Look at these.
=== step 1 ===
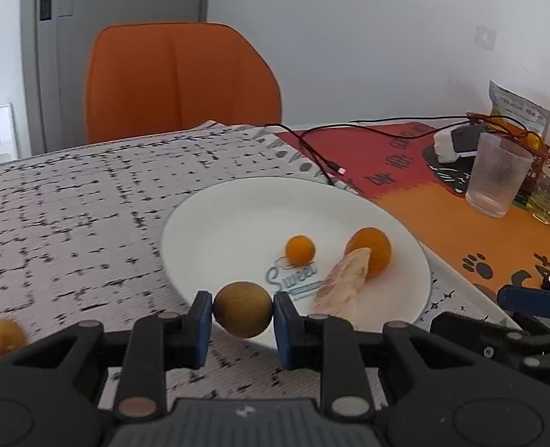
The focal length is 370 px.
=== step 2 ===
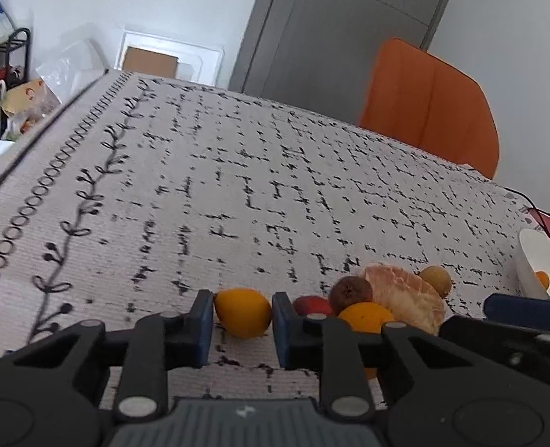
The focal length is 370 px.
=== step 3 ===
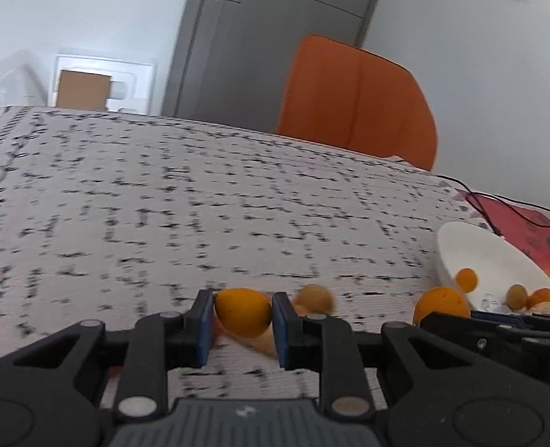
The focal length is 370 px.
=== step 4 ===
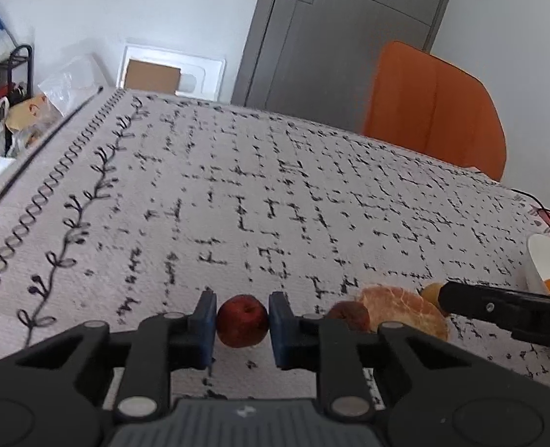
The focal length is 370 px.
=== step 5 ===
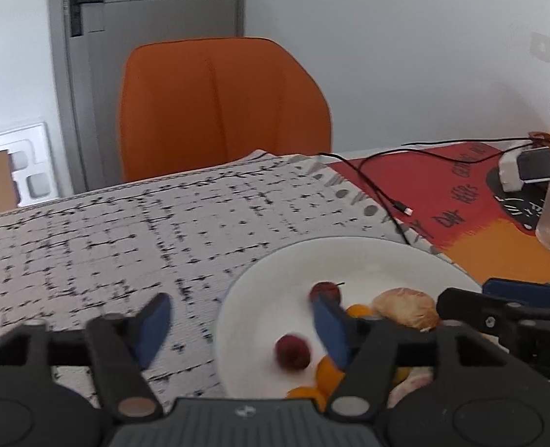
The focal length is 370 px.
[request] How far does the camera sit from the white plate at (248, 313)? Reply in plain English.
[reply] Estimated at 23.3 cm.
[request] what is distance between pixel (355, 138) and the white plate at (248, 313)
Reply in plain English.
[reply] Roughly 101.2 cm in a straight line.
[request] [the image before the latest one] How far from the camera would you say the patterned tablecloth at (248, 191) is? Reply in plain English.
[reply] Depth: 28.7 cm.
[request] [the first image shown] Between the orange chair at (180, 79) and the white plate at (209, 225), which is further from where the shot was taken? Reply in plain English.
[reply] The orange chair is the farther one.
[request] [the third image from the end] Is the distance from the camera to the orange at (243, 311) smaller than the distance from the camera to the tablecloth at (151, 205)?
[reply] Yes.
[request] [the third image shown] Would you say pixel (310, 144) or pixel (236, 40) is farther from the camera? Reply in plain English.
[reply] Pixel (236, 40) lies farther out.
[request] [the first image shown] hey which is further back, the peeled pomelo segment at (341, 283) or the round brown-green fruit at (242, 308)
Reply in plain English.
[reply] That's the peeled pomelo segment.
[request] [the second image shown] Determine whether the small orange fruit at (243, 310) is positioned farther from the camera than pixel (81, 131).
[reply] No.
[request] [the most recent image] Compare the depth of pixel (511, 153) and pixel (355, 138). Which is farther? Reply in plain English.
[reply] Pixel (355, 138) is farther.
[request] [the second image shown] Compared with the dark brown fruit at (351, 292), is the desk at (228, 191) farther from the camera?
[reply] Yes.
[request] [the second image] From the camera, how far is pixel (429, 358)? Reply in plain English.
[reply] Pixel (429, 358) sits about 8.5 cm away.
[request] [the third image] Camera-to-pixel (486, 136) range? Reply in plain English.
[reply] 101.4 cm from the camera.
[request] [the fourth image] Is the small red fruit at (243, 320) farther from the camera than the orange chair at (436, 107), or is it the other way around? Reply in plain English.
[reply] The orange chair is farther.
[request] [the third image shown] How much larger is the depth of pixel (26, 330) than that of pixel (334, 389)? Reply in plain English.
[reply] It's 8.7 cm farther away.
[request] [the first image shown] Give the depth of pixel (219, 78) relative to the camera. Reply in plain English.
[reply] I'd say 79.5 cm.
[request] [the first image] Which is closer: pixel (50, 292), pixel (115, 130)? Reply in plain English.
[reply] Closer: pixel (50, 292)
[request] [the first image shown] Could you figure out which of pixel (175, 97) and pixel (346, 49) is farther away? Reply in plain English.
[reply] My answer is pixel (346, 49).
